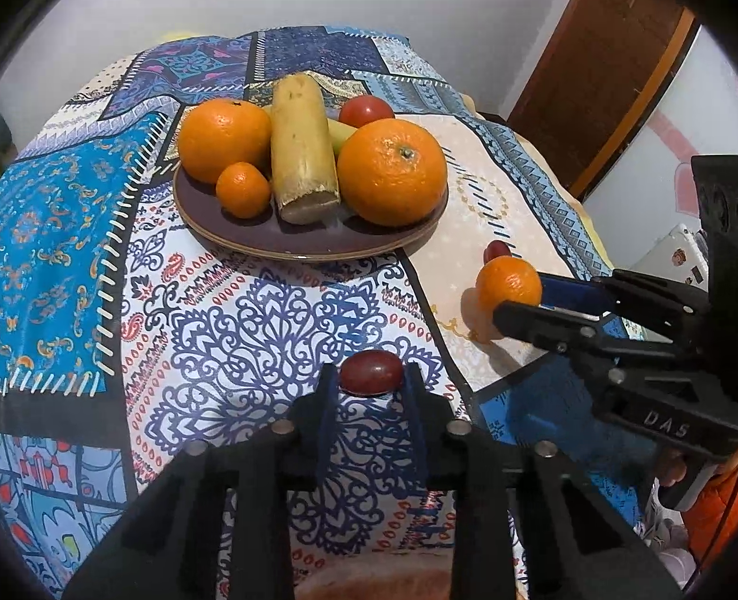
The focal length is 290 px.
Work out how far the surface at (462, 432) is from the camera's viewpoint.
2.9 inches
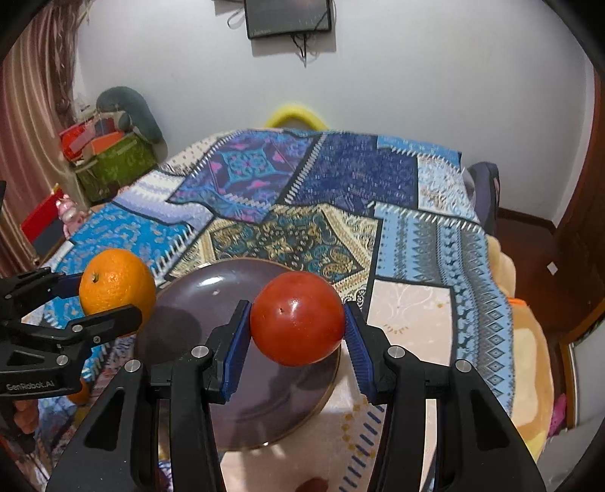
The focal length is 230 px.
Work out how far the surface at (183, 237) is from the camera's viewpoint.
11.7 inches
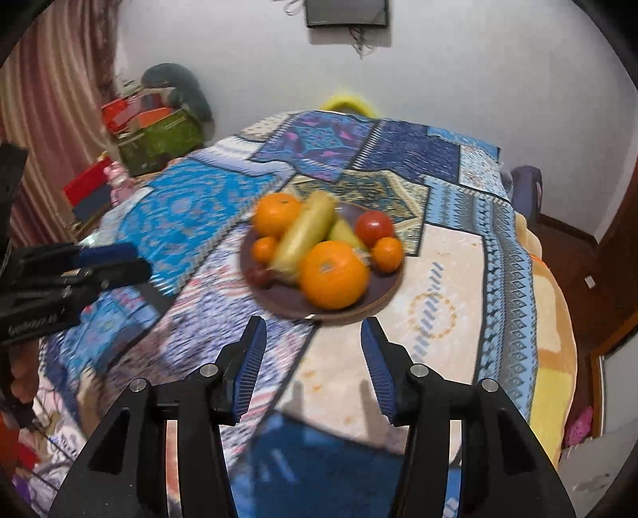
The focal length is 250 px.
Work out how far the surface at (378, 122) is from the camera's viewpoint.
21.2 inches
